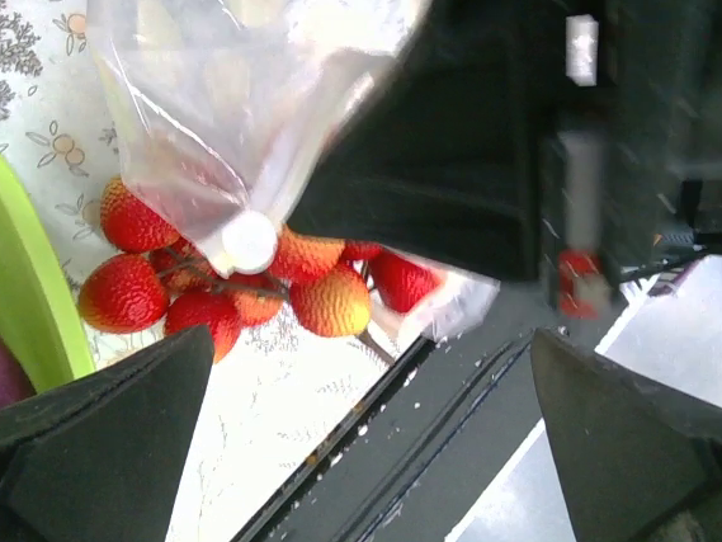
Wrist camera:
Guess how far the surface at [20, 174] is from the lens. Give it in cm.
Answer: About 27.5 cm
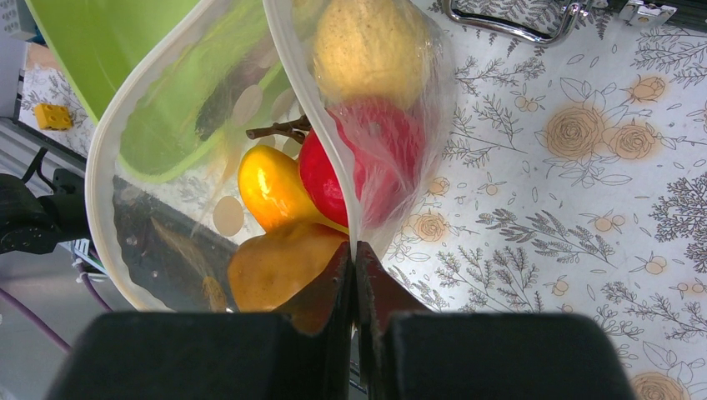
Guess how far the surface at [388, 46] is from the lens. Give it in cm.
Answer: About 19.1 cm
